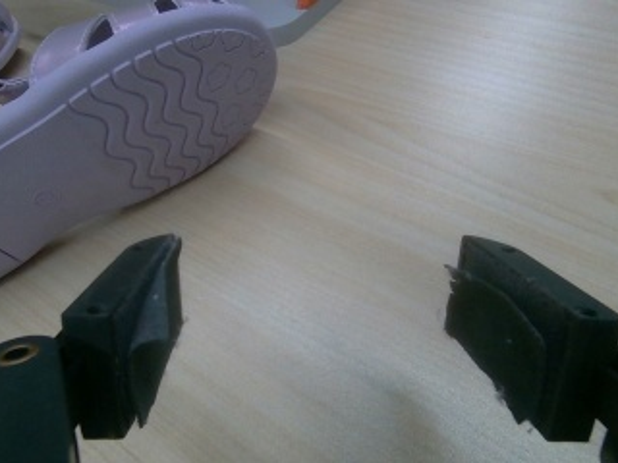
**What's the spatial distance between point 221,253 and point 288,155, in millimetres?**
Around 58 mm, point to point.

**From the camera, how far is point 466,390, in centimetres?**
That's 12.8 cm.

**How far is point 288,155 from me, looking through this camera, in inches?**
The depth is 7.4 in.

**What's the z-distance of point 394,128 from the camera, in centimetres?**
Point 394,128 sits about 19.8 cm away.

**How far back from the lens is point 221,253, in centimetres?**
15.9 cm from the camera.

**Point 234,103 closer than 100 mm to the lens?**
no

